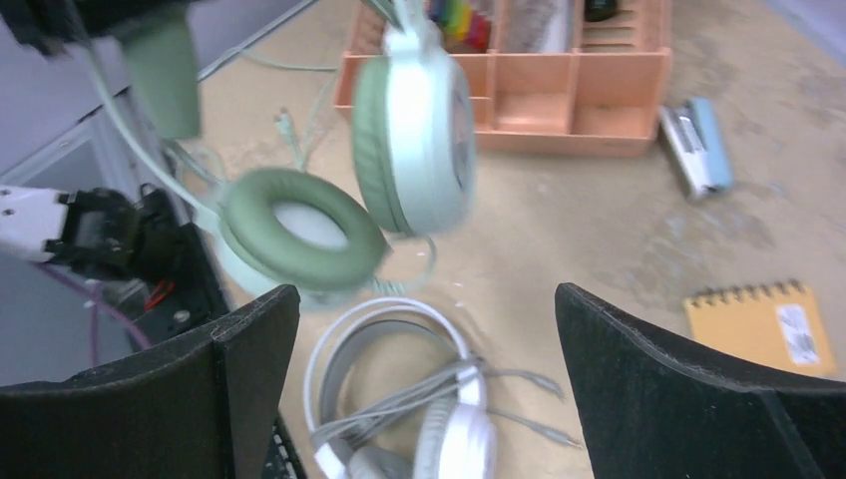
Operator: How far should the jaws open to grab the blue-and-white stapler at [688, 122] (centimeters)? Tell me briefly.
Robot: Close to 4.7 centimetres.
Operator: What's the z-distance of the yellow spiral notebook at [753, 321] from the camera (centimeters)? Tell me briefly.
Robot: The camera is 39.3 centimetres from the yellow spiral notebook at [753, 321].
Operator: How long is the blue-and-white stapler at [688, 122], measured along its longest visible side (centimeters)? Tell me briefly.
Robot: Somewhere around 9.8 centimetres.
